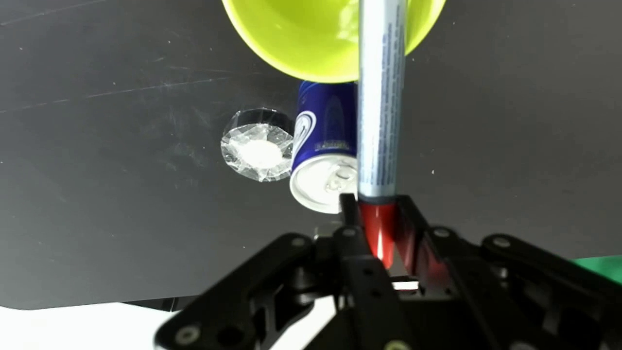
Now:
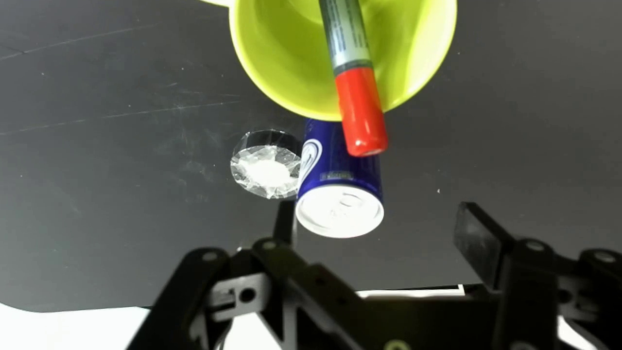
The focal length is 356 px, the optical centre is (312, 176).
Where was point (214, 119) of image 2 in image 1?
[203, 97]
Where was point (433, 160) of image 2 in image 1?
[429, 139]
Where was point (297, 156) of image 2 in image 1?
[290, 135]
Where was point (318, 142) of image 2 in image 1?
[311, 113]
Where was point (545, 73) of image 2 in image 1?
[543, 44]
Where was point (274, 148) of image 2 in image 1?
[266, 126]
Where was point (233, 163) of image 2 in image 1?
[223, 143]
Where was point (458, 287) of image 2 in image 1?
hidden
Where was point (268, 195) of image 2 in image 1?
[260, 178]
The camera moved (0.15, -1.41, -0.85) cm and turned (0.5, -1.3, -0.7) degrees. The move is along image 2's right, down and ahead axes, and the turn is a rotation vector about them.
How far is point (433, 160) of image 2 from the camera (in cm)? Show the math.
In image 1: (429, 139)
Lens distortion: small
Without the rotation = (429, 139) rotated by (-0.5, 1.3, 0.7) degrees = (438, 143)
Shift in y = 143 - 160 = -17 px
Pixels from centre = 143 - 176 = -33 px
Depth = (focal length * move down - pixels from centre * move ahead) / shift = (356 * (-1.41) - (-33) * (-0.85)) / (-17) = (-501.96 - 28.05) / (-17) = -530.01 / (-17) = 31.2 cm
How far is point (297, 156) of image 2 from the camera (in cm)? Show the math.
In image 1: (290, 135)
Lens distortion: small
Without the rotation = (290, 135) rotated by (-0.5, 1.3, 0.7) degrees = (299, 138)
Shift in y = 138 - 156 = -18 px
Pixels from centre = 138 - 176 = -38 px
Depth = (focal length * move down - pixels from centre * move ahead) / shift = (356 * (-1.41) - (-38) * (-0.85)) / (-18) = (-501.96 - 32.3) / (-18) = -534.26 / (-18) = 29.7 cm
